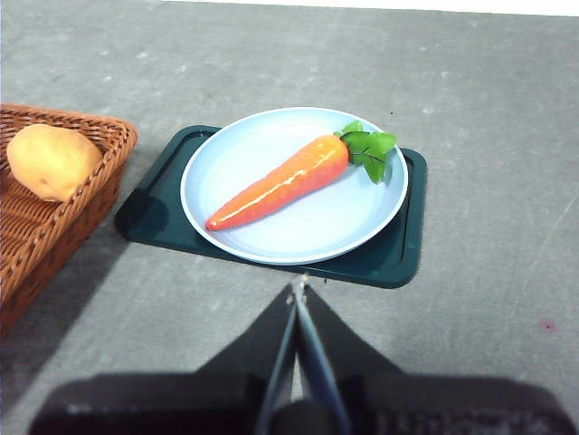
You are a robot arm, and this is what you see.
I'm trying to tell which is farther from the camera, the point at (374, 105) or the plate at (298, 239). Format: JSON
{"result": "point at (374, 105)"}
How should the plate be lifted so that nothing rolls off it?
Keep it level and lift slowly
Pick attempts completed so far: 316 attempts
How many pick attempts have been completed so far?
316 attempts
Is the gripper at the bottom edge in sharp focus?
No, it looks blurry
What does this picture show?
A carrot with green leaves lies on a pale blue plate over a dark green tray, with a wicker basket holding a yellowish rounded item to the left and a dark gripper at the bottom.
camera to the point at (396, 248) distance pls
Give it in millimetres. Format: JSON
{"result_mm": 324}
